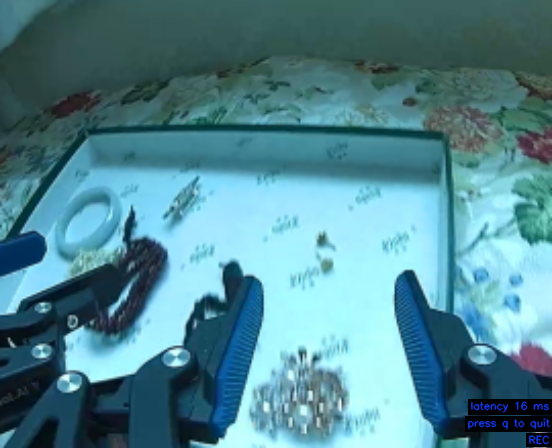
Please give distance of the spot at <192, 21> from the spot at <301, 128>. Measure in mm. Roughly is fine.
316 millimeters
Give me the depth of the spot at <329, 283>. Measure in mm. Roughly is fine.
218 millimeters
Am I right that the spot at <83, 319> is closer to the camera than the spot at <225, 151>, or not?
yes
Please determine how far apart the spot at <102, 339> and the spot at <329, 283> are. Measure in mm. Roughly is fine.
156 millimeters
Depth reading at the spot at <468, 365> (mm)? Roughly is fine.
70 millimeters
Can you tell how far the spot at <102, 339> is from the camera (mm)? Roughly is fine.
227 millimeters
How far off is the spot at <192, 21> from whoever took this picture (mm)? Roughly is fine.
456 millimeters
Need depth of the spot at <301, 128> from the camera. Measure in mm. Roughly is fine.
262 millimeters
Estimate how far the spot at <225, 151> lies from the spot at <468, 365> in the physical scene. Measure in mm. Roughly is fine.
256 millimeters
